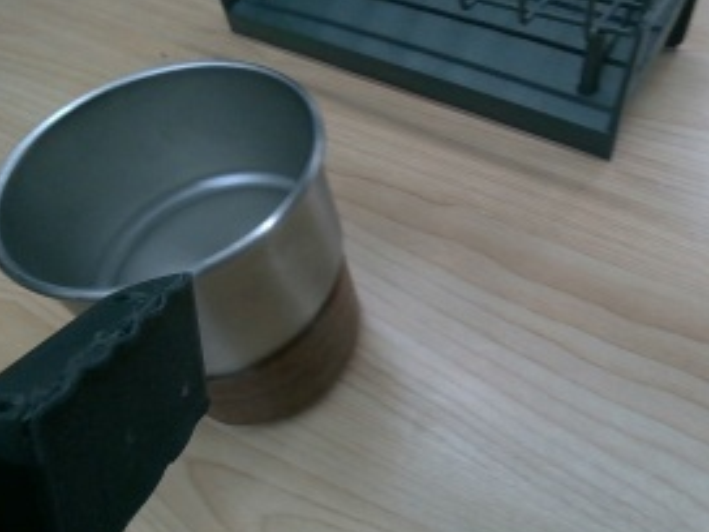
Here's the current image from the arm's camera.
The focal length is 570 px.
Along the camera's viewing axis, the cup at (173, 217) is 18.6 centimeters out.
In camera coordinates, the surface at (212, 1) has a depth of 36.3 centimeters.
The picture puts the surface at (102, 306) at a depth of 8.1 centimeters.
The picture puts the surface at (426, 134) at a depth of 25.4 centimeters.
Taking the surface at (100, 92) as the reference, the surface at (400, 183) is farther away by 7.8 centimeters.
The surface at (457, 92) has a depth from the camera of 25.5 centimeters.
The surface at (142, 11) lies at roughly 36.9 centimeters from the camera.
